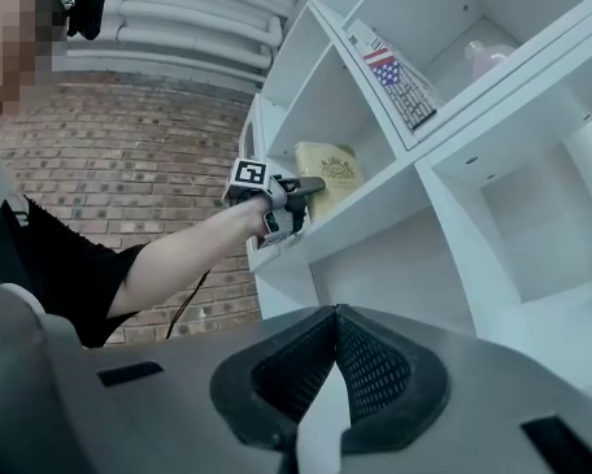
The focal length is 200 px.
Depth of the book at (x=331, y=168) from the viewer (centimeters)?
44.1 cm
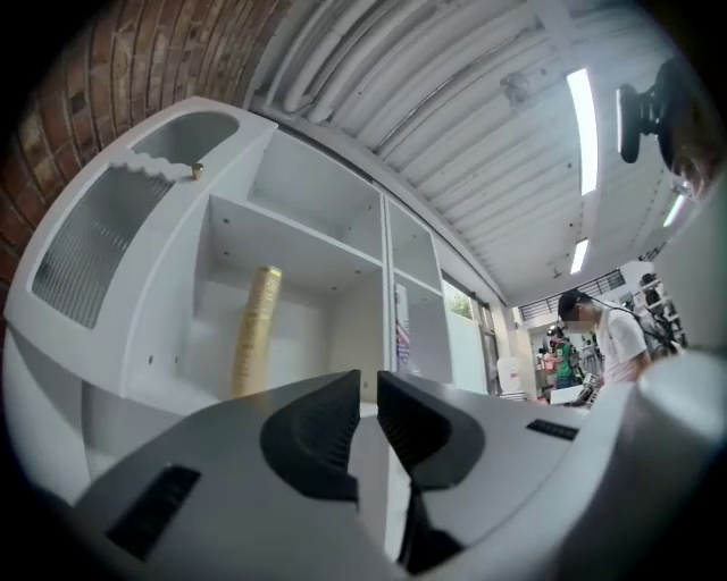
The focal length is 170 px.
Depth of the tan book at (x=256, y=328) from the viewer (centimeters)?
22.2 cm
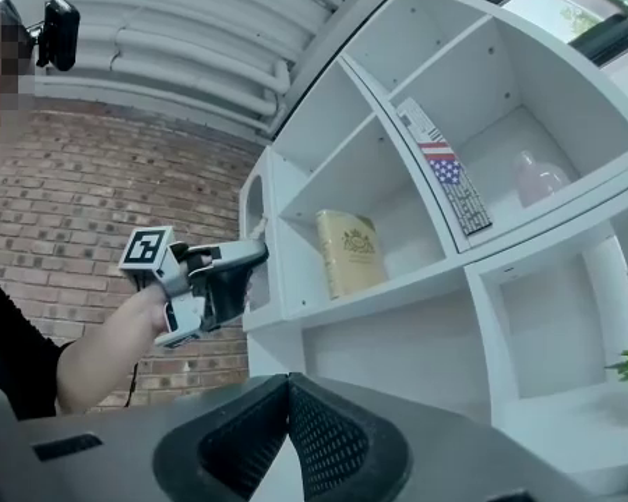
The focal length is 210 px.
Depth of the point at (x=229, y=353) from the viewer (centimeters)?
73.7 cm
